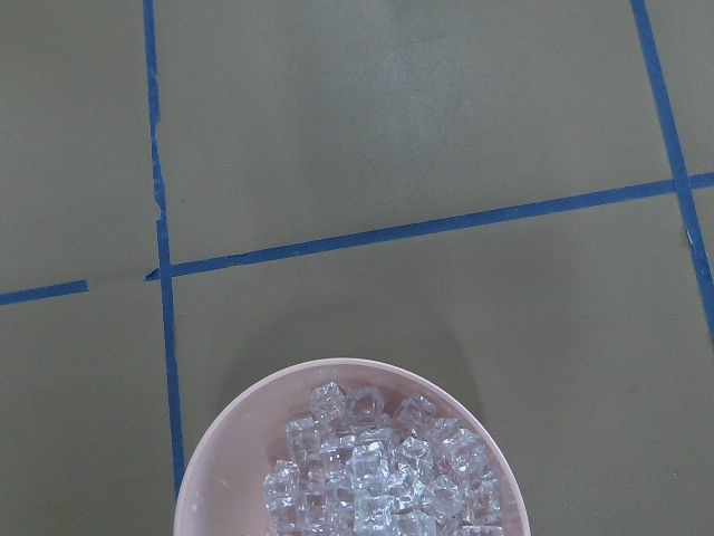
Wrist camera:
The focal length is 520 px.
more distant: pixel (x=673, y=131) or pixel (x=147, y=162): pixel (x=147, y=162)
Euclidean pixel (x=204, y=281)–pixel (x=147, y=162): 120 mm
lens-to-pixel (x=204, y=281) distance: 426 mm
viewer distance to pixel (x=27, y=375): 441 mm
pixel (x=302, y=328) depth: 407 mm
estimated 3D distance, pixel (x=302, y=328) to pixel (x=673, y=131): 316 mm
